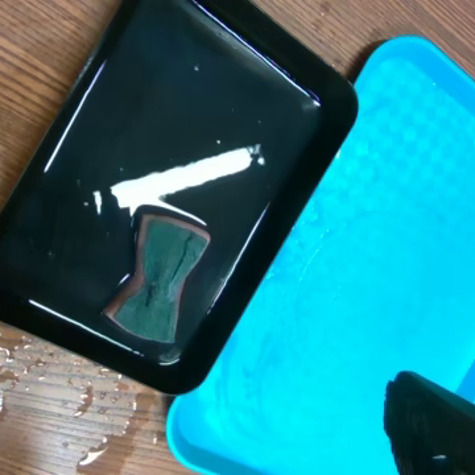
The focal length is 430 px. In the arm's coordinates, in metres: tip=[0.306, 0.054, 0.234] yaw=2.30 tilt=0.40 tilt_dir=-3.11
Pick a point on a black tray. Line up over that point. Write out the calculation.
Black tray: pixel (194, 137)
Where the gripper would land: (95, 236)
Offset right in the picture ~ 0.076 m
Offset up in the picture ~ 0.074 m
Picture right, in the arm's axes = (cos(yaw), sin(yaw)) = (cos(2.30), sin(2.30)) = (-0.666, 0.746)
Picture up, in the arm's axes = (-sin(yaw), cos(yaw)) = (-0.746, -0.666)
Move = offset right * picture right + offset up * picture up = 0.076 * (-0.666, 0.746) + 0.074 * (-0.746, -0.666) = (-0.106, 0.007) m
New position = tip + move = (0.306, 0.054) + (-0.106, 0.007) = (0.200, 0.061) m
Distance to move = sqrt((-0.106)**2 + 0.007**2) = 0.106 m
Lined up already (within 0.02 m)? 0.106 >= 0.02, so no
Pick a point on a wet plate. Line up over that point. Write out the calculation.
Wet plate: pixel (429, 243)
Where the gripper would land: (95, 236)
Offset right in the picture ~ 0.310 m
Offset up in the picture ~ -0.014 m
Picture right, in the arm's axes = (cos(yaw), sin(yaw)) = (cos(2.30), sin(2.30)) = (-0.666, 0.746)
Picture up, in the arm's axes = (-sin(yaw), cos(yaw)) = (-0.746, -0.666)
Move = offset right * picture right + offset up * picture up = 0.310 * (-0.666, 0.746) + (-0.014) * (-0.746, -0.666) = (-0.196, 0.241) m
New position = tip + move = (0.306, 0.054) + (-0.196, 0.241) = (0.110, 0.295) m
Distance to move = sqrt((-0.196)**2 + 0.241**2) = 0.311 m
Lined up already (within 0.02 m)? 0.311 >= 0.02, so no
